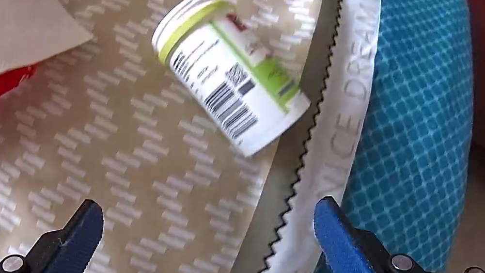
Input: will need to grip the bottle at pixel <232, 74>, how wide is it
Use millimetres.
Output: I'd estimate 53 millimetres.
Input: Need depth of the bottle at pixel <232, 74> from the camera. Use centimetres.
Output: Approximately 17.1 centimetres.
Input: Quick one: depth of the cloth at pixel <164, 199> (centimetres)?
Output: The cloth at pixel <164, 199> sits about 19.0 centimetres away.
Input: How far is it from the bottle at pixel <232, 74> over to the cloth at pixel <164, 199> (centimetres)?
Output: It's about 9.1 centimetres.
